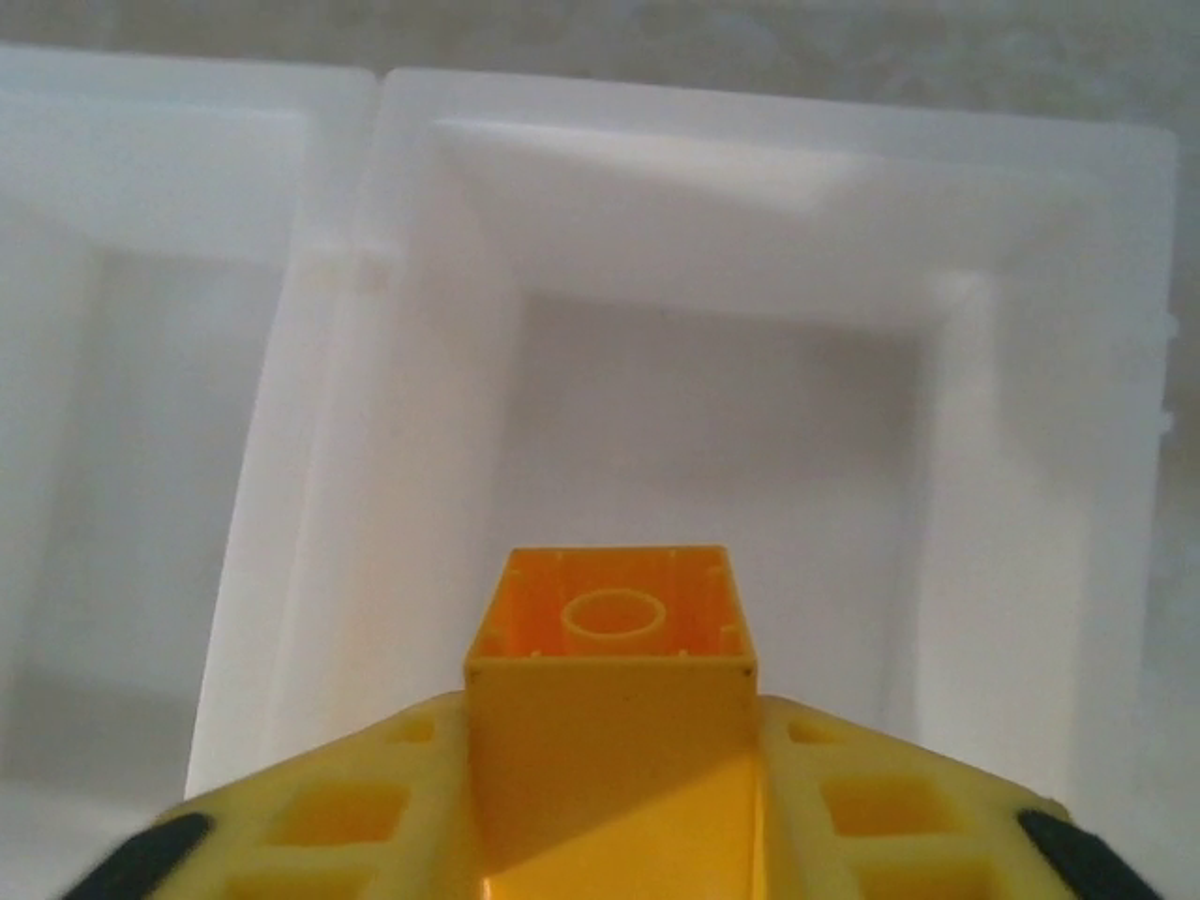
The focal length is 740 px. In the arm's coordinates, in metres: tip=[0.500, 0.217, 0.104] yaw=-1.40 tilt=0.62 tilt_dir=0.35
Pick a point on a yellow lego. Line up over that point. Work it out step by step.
Yellow lego: at (610, 760)
Going straight down, the gripper lands at: (605, 736)
Offset right in the picture ≈ 0.002 m
Offset up in the picture ≈ 0.000 m
Picture right, in the arm's axes = (cos(yaw), sin(yaw)) = (cos(-1.40), sin(-1.40)) = (0.170, -0.985)
Picture up, in the arm's axes = (-sin(yaw), cos(yaw)) = (0.985, 0.170)
Move = offset right × picture right + offset up × picture up = 0.002 × (0.170, -0.985) + 0.000 × (0.985, 0.170) = (0.000, -0.002) m
Target = tip + move = (0.500, 0.217) + (0.000, -0.002) = (0.500, 0.215) m
Distance to move = √(0.000² + (-0.002)²) = 0.002 m
Lined up to begin with (within 0.02 m)? 0.002 < 0.02, so yes
